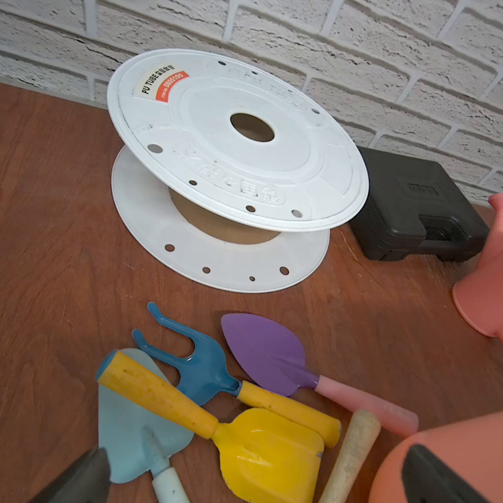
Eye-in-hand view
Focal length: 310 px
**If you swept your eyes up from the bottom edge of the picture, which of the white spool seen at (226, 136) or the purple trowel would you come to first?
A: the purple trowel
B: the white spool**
A

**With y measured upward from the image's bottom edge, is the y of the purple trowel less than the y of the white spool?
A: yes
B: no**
A

